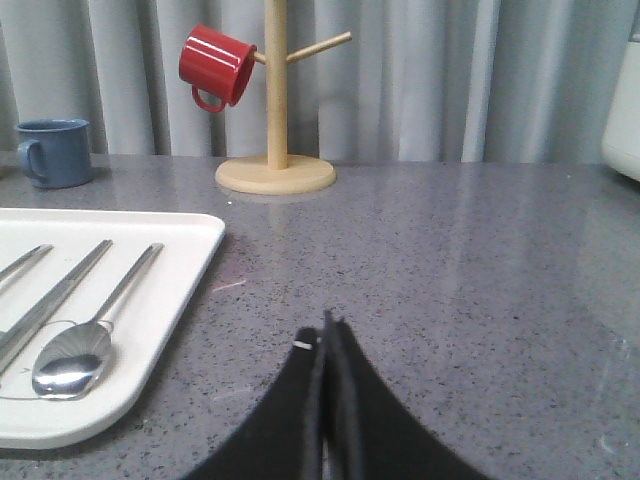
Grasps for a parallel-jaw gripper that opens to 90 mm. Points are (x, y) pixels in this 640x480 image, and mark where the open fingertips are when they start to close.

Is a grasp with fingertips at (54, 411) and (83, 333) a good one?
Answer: No

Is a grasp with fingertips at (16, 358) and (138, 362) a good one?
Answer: Yes

